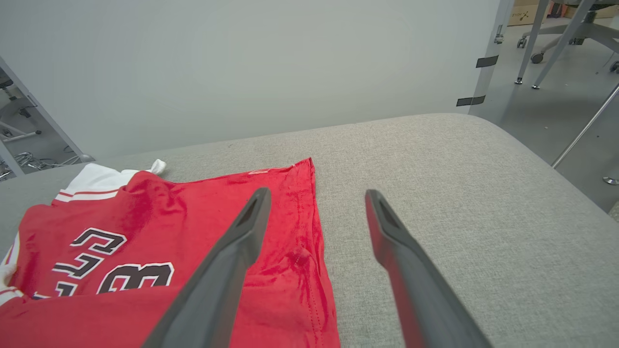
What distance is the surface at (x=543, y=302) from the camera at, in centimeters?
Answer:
17.6
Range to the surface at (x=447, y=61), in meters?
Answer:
0.521
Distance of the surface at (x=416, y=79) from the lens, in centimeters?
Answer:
55.2
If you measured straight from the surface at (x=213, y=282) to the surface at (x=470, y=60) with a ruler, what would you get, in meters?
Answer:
0.654
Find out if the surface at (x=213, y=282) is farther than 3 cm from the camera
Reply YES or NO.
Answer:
YES
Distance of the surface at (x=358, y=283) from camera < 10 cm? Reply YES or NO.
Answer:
NO
